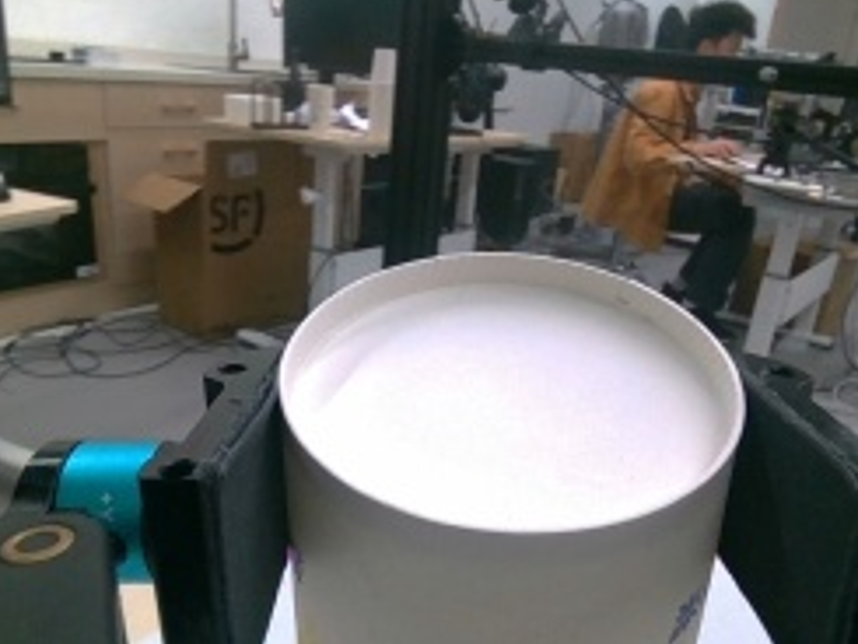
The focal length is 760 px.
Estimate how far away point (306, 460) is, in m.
0.09
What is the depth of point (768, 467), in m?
0.09
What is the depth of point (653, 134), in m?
2.83
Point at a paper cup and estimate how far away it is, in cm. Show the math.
Position in the image: (516, 404)
Edge pixels: (295, 533), (716, 533)
Size in pixels = 716 - 295 = 421 px
True size ≈ 4.9 cm
Distance = focal length · true size / size in pixels = 760 · 4.9 / 421 = 8.8 cm
